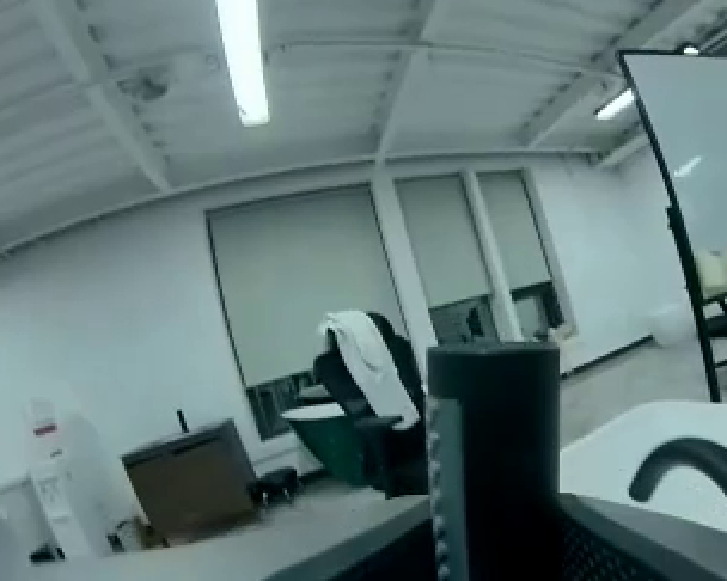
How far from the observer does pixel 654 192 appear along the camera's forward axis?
346.7 cm

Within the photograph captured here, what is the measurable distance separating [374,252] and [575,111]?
2.495 metres

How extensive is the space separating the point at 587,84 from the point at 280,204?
10.135 ft

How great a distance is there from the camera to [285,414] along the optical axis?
275.1 cm

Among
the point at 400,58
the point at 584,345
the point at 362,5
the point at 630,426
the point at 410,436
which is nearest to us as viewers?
the point at 630,426

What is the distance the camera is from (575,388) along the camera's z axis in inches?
122.36

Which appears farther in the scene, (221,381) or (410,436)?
(221,381)

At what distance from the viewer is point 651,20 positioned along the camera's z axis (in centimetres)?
184.3

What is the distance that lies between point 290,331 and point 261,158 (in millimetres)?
1565

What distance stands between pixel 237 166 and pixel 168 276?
3.768ft

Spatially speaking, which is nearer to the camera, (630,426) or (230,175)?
(630,426)

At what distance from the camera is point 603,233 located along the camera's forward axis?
388.0cm

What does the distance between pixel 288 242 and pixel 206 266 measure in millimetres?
772

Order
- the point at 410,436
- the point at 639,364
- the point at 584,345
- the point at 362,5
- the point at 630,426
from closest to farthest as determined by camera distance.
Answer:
the point at 630,426 → the point at 410,436 → the point at 362,5 → the point at 639,364 → the point at 584,345

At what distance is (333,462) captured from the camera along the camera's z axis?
8.737 feet

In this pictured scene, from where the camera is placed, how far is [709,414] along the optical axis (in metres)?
0.616

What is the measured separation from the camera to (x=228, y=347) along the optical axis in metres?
3.391

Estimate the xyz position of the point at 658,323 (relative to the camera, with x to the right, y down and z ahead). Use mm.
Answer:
(3238, 332, 3125)

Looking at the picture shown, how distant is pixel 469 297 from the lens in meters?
3.765

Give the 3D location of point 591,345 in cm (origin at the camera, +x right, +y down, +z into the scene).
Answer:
(261.9, 63.1, 361.7)

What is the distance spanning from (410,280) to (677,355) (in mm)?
2909

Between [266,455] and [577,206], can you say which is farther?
[577,206]

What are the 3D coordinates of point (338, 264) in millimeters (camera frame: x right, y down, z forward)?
(-243, -253, 3654)
